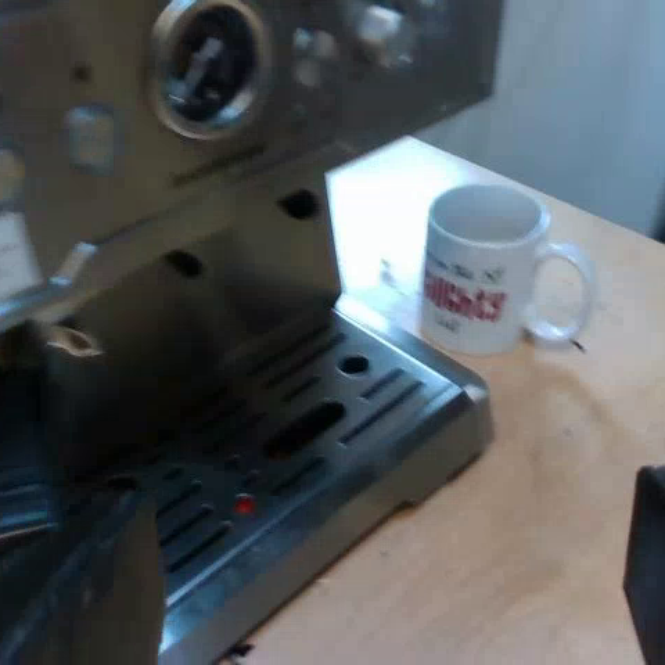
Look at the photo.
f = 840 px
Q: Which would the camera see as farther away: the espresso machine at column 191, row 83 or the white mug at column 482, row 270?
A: The white mug.
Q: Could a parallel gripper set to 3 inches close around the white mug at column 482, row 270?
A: No.
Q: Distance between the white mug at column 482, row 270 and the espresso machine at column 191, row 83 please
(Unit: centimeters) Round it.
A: 30 centimeters.
